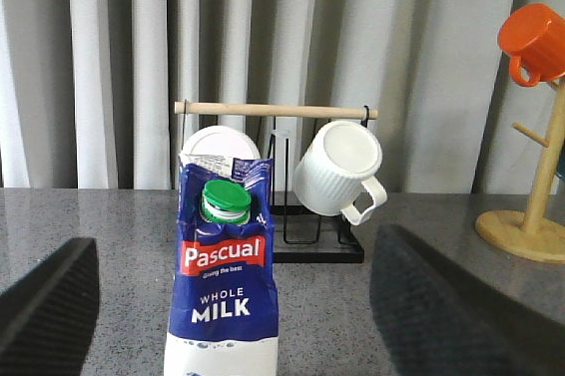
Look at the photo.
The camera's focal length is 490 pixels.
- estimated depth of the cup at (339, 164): 52.9 cm
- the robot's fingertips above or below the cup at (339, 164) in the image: below
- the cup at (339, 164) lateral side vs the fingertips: right
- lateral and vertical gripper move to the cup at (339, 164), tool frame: 10.7 cm right and 13.6 cm down
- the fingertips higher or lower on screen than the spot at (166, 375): higher
